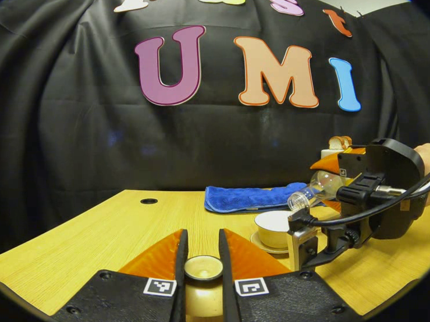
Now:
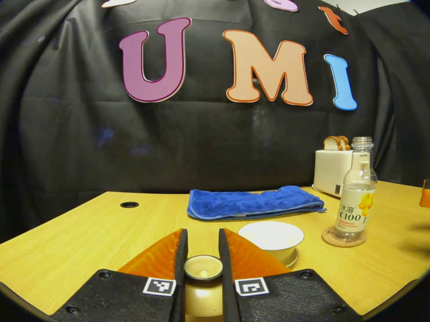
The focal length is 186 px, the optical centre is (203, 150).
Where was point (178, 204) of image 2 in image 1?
[195, 199]
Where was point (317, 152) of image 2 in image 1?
[322, 151]
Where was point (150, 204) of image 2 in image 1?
[168, 200]
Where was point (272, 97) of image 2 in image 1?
[280, 101]
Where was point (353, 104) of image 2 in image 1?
[357, 106]
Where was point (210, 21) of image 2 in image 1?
[221, 27]
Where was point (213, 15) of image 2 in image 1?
[223, 21]
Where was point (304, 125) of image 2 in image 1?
[311, 126]
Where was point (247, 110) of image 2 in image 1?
[257, 112]
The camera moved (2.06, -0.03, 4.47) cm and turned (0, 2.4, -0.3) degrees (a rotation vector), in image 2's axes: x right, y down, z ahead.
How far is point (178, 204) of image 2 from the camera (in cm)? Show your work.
Match in image 1: (195, 199)
Lens distortion: too large to triangulate
Depth by eye: about 49.7 cm
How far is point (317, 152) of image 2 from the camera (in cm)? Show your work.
Match in image 1: (322, 151)
Lens distortion: too large to triangulate
Depth by eye: about 56.7 cm
